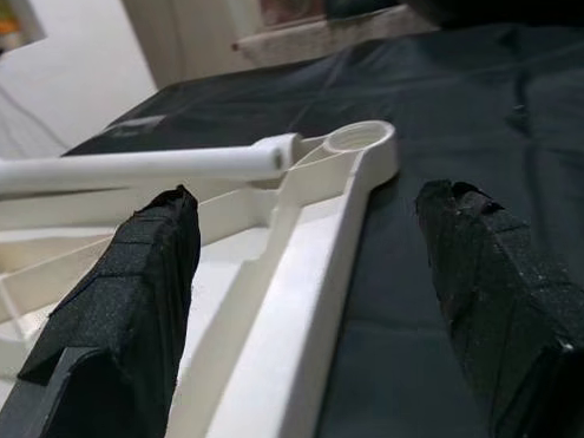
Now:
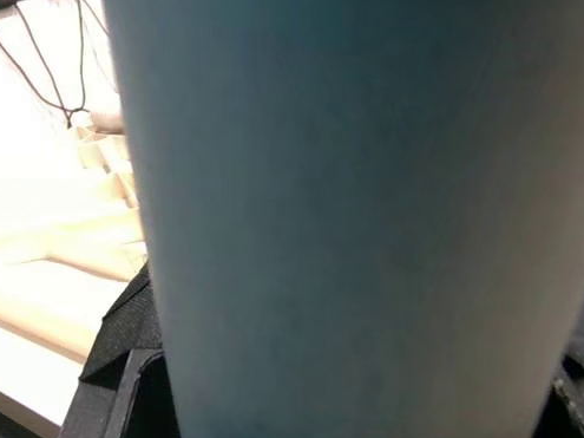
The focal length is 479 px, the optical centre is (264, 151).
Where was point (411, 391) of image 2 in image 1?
out of view
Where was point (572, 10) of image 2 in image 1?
out of view
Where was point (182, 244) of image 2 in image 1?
out of view
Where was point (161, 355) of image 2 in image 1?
on the gripper
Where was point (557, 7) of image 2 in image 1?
out of view
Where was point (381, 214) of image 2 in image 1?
out of view
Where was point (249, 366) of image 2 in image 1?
out of view
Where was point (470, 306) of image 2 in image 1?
out of view
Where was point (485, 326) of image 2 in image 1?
out of view
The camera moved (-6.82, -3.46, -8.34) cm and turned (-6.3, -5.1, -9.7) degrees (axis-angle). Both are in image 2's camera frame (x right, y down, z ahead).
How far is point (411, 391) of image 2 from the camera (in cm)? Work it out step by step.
In image 1: out of view, so can't triangulate
Depth by eye ≈ 5.9 cm
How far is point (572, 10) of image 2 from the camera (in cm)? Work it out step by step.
In image 1: out of view, so can't triangulate
Depth by eye ≈ 4.5 cm
